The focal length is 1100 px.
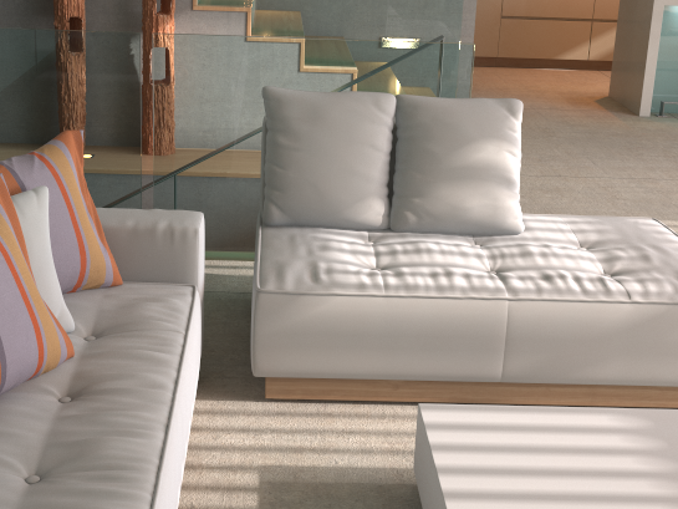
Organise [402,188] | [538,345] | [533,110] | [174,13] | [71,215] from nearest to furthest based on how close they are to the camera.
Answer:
[71,215]
[538,345]
[402,188]
[174,13]
[533,110]

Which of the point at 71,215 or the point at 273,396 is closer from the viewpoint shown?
the point at 71,215

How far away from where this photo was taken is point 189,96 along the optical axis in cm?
455

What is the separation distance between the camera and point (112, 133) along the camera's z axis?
4582 mm

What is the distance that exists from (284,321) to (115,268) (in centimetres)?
54

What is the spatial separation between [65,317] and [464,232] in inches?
63.4

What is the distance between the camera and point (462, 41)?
798cm

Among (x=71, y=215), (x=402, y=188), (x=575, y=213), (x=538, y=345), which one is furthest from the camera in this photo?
(x=575, y=213)

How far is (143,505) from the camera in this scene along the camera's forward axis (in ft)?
7.23

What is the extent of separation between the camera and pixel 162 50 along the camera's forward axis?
4.48 metres

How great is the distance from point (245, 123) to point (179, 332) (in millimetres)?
1744

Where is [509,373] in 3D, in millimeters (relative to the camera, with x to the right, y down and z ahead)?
(536, 375, 3498)

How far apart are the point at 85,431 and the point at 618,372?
5.88 ft

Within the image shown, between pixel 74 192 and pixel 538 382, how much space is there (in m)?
1.56

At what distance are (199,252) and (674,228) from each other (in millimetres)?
3025

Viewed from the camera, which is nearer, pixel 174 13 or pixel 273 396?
pixel 273 396

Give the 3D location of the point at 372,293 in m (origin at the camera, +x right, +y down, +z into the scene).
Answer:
(0.10, 0.12, 3.40)

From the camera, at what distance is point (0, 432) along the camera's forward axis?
7.97 ft

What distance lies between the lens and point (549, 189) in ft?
20.2

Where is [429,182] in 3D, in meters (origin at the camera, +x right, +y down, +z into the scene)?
(0.33, -0.26, 3.95)

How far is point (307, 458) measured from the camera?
321 centimetres

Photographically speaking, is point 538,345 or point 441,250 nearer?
point 538,345

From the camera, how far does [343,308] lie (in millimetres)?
3394
